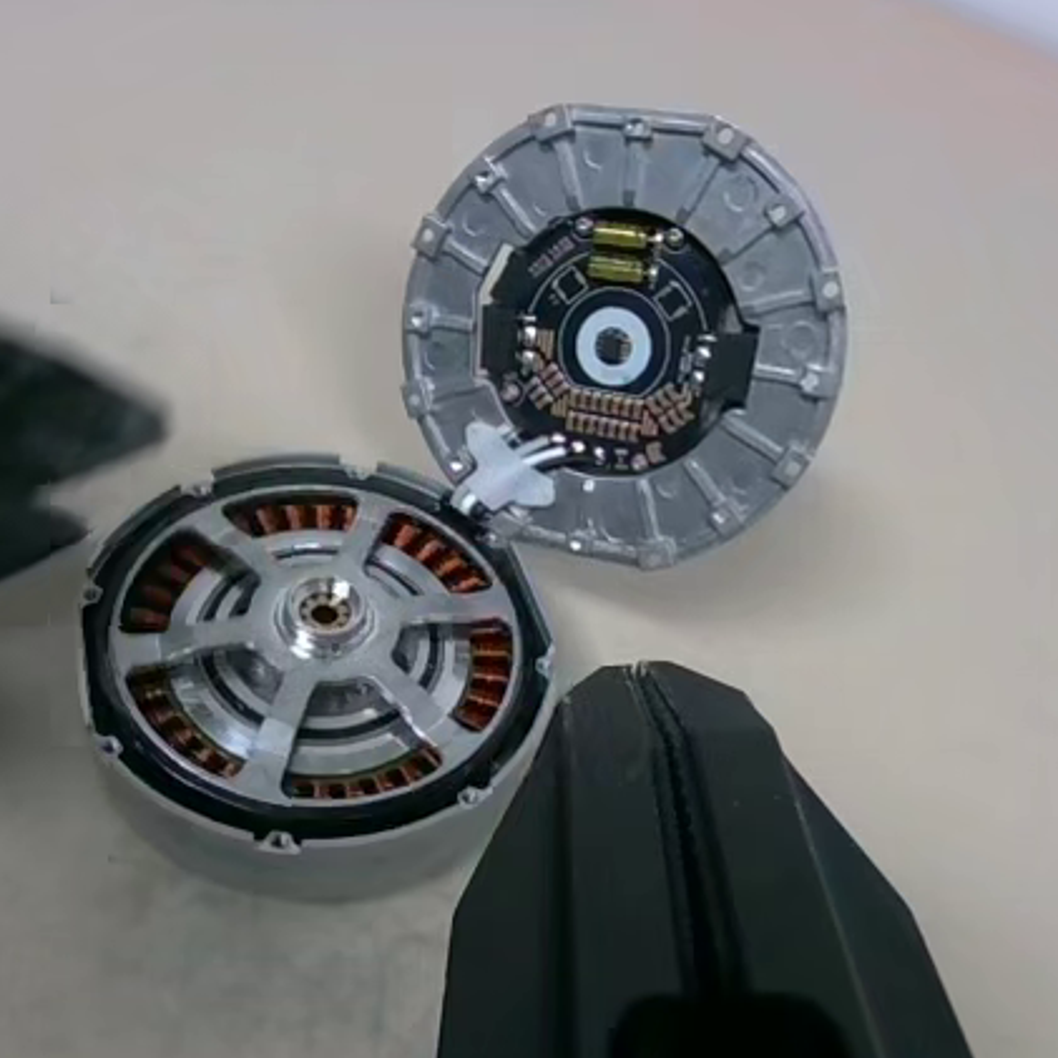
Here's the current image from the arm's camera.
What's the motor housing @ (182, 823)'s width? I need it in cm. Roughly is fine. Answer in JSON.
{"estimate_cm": 9}

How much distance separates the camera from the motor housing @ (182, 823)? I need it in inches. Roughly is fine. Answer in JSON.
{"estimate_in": 7}

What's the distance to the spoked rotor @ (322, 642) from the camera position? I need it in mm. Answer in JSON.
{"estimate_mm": 193}

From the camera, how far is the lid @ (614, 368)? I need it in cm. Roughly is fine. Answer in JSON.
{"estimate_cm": 21}

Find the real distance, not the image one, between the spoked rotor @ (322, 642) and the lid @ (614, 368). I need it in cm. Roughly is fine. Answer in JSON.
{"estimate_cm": 8}

